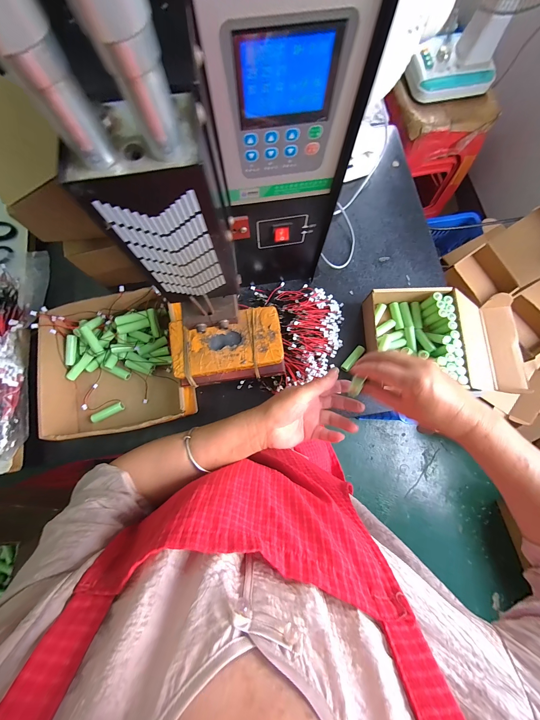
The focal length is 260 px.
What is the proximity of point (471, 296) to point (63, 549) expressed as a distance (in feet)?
3.210

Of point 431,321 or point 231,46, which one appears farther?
point 431,321

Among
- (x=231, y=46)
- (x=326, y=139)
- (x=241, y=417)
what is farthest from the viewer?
(x=241, y=417)

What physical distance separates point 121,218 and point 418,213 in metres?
0.583

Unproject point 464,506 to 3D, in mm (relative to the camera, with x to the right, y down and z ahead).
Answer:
(817, 614, 1095)

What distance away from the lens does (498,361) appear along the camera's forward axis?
18.84 inches

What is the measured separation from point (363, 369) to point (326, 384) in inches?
1.80

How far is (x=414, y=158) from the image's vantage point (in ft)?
2.971

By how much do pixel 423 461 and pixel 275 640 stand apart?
1.228 meters

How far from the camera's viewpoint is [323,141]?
235 mm

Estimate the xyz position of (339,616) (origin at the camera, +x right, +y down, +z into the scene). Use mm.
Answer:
(49, 180, 183)

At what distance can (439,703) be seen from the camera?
14.7cm

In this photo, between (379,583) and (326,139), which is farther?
(326,139)

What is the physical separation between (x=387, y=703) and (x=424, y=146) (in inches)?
48.86

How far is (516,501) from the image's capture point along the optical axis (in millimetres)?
258

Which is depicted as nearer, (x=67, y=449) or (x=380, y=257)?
(x=380, y=257)

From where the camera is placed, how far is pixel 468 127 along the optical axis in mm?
858

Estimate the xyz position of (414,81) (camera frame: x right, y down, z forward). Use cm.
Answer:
(45.1, -87.1, 81.6)

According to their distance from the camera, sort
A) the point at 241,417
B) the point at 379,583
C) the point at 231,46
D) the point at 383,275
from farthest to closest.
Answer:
the point at 383,275
the point at 241,417
the point at 379,583
the point at 231,46

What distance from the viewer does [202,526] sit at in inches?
8.32

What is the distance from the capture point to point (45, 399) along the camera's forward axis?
0.377 m

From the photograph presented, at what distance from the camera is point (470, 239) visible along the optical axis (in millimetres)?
1007

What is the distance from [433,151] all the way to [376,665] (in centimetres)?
126.2
